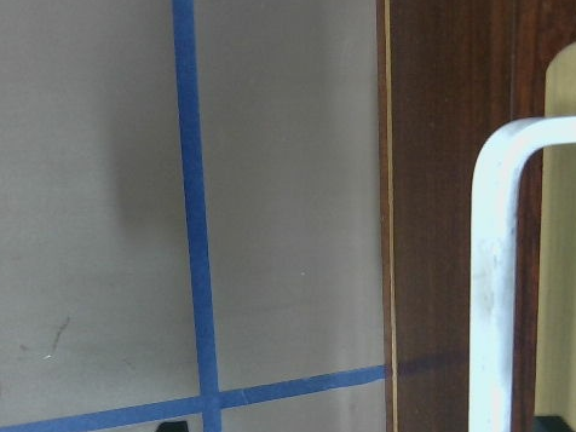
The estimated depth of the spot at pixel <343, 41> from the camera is 30 centimetres.
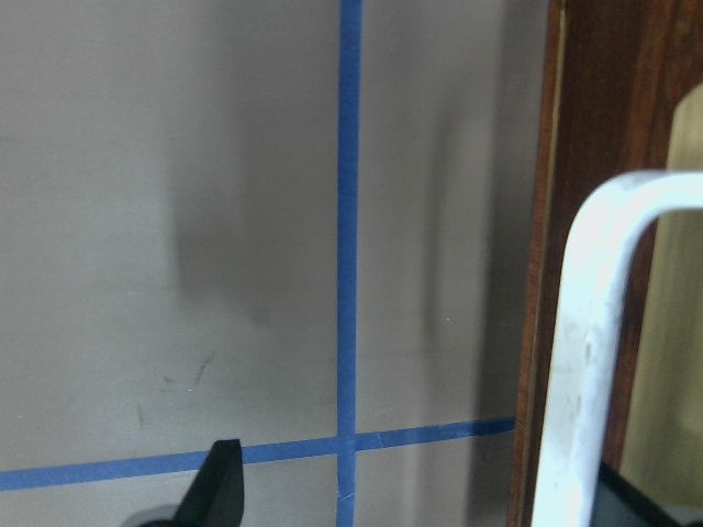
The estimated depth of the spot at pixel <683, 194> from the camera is 13 centimetres.
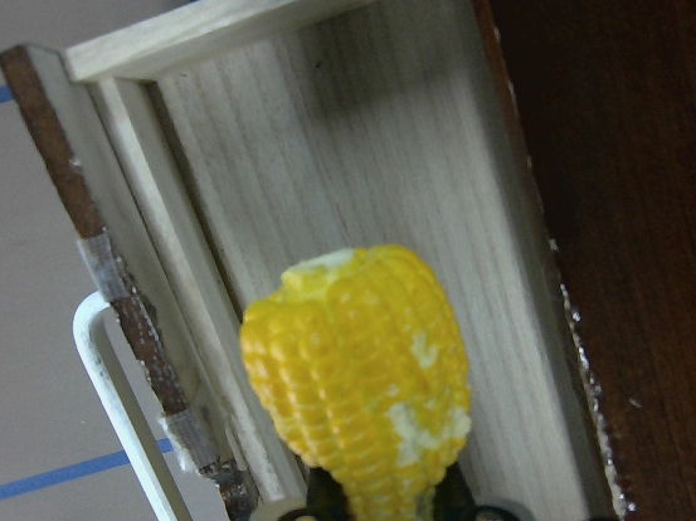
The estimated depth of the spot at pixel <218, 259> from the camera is 24 centimetres.
